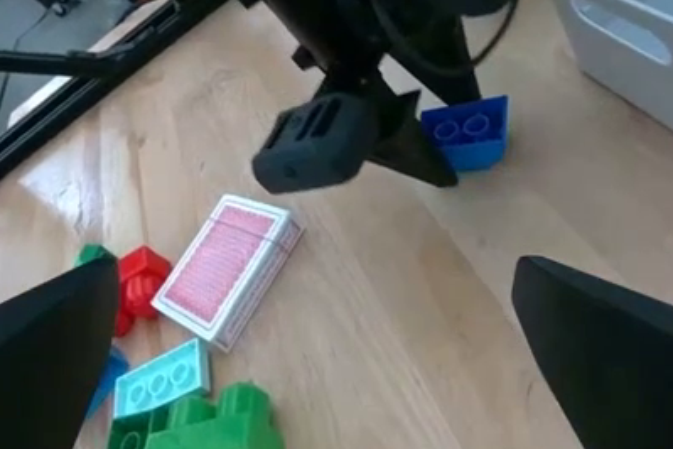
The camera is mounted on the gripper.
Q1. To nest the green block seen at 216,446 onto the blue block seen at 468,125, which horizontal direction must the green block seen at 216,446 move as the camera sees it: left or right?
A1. right

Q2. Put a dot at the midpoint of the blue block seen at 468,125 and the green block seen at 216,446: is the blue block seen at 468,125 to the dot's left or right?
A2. right

